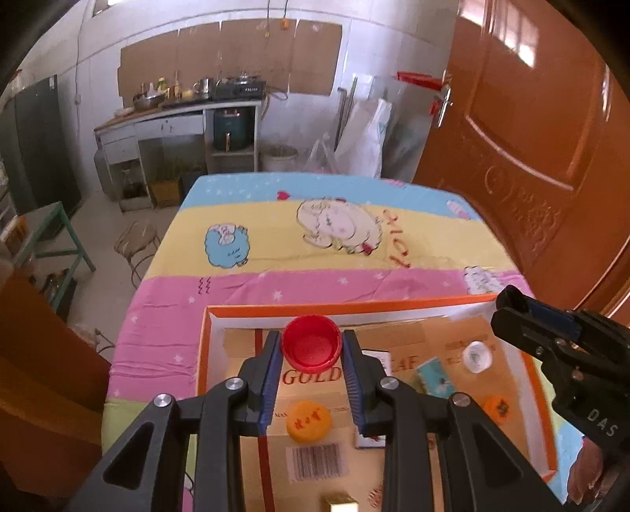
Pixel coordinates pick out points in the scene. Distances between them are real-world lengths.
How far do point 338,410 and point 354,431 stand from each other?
0.066 feet

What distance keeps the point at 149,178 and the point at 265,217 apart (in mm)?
1671

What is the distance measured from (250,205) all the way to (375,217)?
17.4cm

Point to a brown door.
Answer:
(532,138)

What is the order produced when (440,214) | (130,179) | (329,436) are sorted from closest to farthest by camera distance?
(329,436), (440,214), (130,179)

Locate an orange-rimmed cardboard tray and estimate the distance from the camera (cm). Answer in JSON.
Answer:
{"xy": [205, 355], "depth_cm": 14.7}

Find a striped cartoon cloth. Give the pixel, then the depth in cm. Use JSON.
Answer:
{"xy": [327, 232], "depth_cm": 28.7}

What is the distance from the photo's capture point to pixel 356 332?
199 millimetres

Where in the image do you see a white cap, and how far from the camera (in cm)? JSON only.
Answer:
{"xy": [477, 355], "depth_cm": 18.1}

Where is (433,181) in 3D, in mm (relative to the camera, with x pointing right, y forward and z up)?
(484, 830, 375)

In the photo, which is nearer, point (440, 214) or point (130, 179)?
point (440, 214)

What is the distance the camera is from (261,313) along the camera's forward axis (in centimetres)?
17.6

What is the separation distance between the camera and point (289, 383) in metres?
0.163

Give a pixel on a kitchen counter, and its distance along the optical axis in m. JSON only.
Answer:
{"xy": [176, 111], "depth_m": 1.008}

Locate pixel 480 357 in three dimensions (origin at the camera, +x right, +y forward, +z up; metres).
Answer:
(0.160, 0.180, -0.078)

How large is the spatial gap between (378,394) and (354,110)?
161.0cm

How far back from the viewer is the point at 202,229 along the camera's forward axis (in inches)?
10.74

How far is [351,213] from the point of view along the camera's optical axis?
1.060 feet

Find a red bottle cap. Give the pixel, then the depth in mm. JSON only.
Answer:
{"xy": [312, 349], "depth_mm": 117}

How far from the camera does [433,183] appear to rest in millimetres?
835

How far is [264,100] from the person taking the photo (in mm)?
1172

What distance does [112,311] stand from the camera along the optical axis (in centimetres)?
93.1

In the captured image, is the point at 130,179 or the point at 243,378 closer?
the point at 243,378
